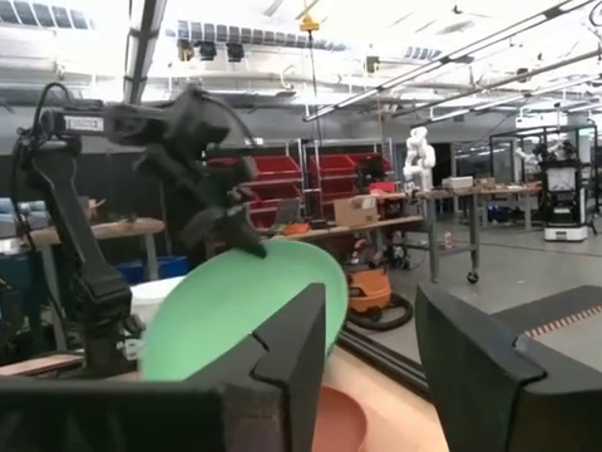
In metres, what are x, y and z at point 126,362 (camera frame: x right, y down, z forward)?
(-0.292, 0.228, 0.695)

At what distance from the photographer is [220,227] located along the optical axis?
54.3cm

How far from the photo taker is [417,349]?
2.613 meters

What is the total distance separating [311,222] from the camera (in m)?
3.592

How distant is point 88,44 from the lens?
13.087 ft

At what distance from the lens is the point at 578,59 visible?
4.661 metres

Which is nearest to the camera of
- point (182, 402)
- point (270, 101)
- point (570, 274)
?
point (182, 402)

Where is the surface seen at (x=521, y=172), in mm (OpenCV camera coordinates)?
(3185, -772, 5613)

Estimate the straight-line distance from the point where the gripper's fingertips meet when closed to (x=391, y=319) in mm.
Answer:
3243

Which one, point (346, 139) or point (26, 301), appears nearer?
point (26, 301)

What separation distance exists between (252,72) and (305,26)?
116.9 cm

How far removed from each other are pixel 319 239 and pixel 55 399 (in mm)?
3468

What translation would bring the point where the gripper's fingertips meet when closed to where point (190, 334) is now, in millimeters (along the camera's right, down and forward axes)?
(-155, 116, 402)

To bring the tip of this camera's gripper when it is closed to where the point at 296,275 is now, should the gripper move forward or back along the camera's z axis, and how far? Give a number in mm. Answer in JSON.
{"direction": "forward", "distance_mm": 441}

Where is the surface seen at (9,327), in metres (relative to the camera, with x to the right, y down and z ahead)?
(-1.866, 0.649, 2.703)

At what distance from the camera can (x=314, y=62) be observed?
4.778m

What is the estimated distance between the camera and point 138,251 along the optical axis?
137.20 inches

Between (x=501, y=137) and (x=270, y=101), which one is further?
(x=501, y=137)

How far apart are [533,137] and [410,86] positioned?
1.943 metres

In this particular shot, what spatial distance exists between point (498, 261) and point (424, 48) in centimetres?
266.4

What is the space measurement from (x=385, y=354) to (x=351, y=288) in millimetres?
2727

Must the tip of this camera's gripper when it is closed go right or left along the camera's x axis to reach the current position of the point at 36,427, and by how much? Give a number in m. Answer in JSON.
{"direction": "left", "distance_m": 0.042}

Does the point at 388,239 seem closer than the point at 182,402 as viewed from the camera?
No

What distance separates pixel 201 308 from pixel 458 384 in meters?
0.493

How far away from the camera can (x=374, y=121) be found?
5666mm

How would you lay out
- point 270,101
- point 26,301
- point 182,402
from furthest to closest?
point 270,101, point 26,301, point 182,402

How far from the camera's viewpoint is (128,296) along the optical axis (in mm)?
701
